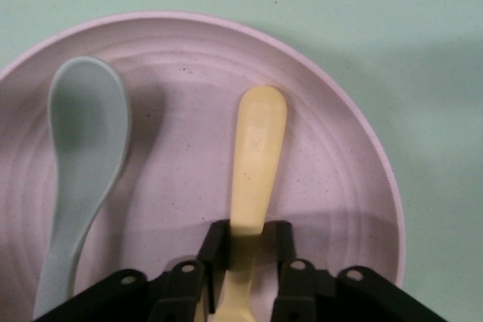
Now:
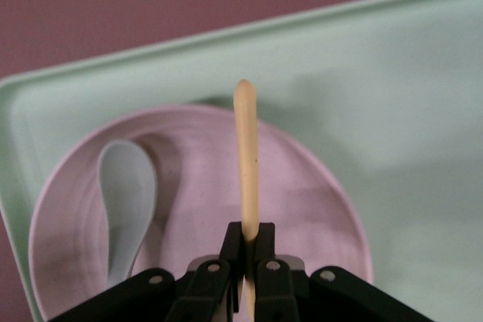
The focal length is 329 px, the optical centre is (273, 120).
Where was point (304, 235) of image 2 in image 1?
[318, 208]
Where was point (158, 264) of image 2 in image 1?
[121, 239]
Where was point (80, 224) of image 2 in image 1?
[16, 178]
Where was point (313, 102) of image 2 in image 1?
[344, 38]
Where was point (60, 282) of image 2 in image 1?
out of view
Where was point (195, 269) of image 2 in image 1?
on the gripper
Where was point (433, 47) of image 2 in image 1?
out of view
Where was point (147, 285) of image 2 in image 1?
on the gripper
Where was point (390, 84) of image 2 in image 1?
[440, 23]
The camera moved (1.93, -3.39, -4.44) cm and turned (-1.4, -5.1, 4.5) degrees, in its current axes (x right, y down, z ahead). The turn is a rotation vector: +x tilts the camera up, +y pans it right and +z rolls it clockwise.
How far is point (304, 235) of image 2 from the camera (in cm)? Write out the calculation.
Match in image 1: (318, 208)
Lens distortion: small
With the camera's turn undone = (318, 208) rotated by (1.4, 5.1, -4.5) degrees = (354, 196)
Shift in x = 354 - 304 = 50 px
Pixels from centre = 354 - 273 = 81 px
Depth = (focal length * move right - pixels from centre * move ahead) / shift = (329 * 1.93 - 81 * (-4.44)) / 50 = (634.97 - (-359.64)) / 50 = 994.61 / 50 = 19.9 cm
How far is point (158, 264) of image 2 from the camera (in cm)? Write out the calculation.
Match in image 1: (121, 239)
Lens distortion: small
With the camera's turn undone = (121, 239) rotated by (1.4, 5.1, -4.5) degrees = (165, 236)
Shift in y = 236 - 264 = -28 px
Pixels from centre = 236 - 120 = 116 px
Depth = (focal length * move down - pixels from centre * move ahead) / shift = (329 * (-3.39) - 116 * (-4.44)) / (-28) = (-1115.31 - (-515.04)) / (-28) = -600.27 / (-28) = 21.4 cm
